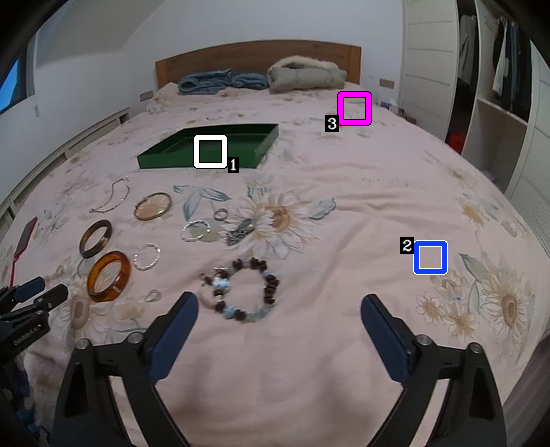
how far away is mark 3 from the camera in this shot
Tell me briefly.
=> The depth is 88.4 cm.
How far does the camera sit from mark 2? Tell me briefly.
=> I'd estimate 21.5 cm.
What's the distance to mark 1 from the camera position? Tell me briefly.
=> About 36.2 cm.
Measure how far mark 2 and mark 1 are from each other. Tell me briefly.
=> Looks like 39.6 cm.
